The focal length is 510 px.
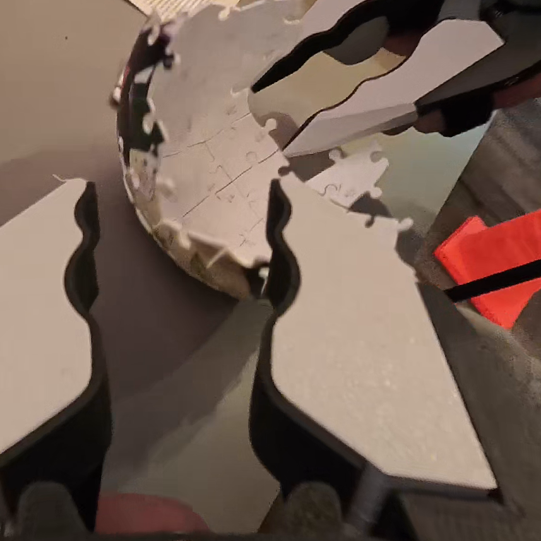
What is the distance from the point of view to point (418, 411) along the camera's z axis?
75 millimetres

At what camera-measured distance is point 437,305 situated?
9.3 cm

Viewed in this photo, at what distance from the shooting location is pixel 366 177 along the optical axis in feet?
0.805

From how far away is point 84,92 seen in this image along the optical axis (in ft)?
0.761

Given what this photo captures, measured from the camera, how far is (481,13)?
230mm

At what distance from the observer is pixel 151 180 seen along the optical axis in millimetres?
166

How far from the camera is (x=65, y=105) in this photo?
8.78 inches

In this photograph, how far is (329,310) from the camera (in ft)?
0.291

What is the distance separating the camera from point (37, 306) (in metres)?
0.081
